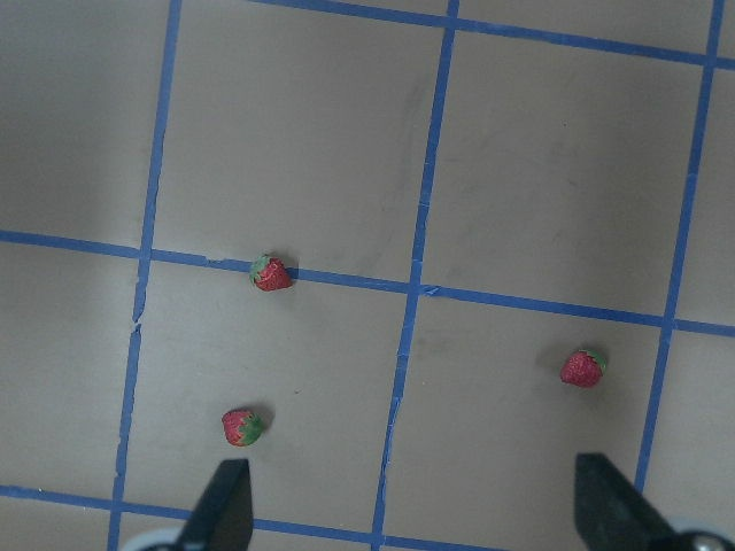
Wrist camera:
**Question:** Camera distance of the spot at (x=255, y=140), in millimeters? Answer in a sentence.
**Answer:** The range from the camera to the spot at (x=255, y=140) is 474 mm.

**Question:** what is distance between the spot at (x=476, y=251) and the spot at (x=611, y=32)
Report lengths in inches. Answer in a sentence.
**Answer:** The segment joining the spot at (x=476, y=251) and the spot at (x=611, y=32) has a length of 8.9 in.

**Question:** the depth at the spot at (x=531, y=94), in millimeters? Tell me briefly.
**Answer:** The spot at (x=531, y=94) is at a depth of 474 mm.

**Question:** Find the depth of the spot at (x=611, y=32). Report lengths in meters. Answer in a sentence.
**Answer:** Relative to the camera, the spot at (x=611, y=32) sits at a depth of 0.470 m.

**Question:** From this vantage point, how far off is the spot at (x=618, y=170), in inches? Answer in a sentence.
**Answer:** In camera coordinates, the spot at (x=618, y=170) has a depth of 18.9 in.

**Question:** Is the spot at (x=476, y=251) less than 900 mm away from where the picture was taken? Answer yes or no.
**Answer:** Yes.

